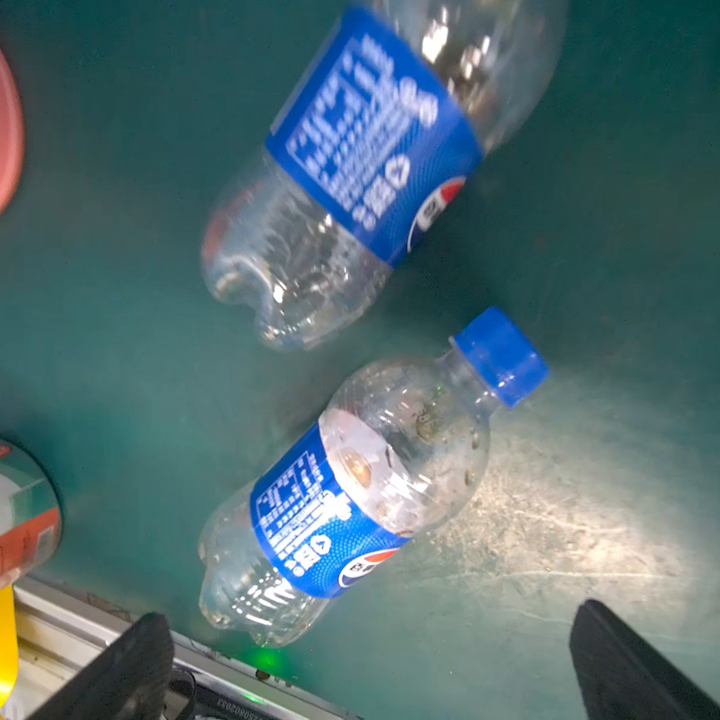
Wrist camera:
sideways offset of the blue-capped bottle at 425,81 from fingertips: 0.017 metres right
jaw tips to the blue-capped bottle at 425,81 forward along the gripper's axis: 0.066 metres
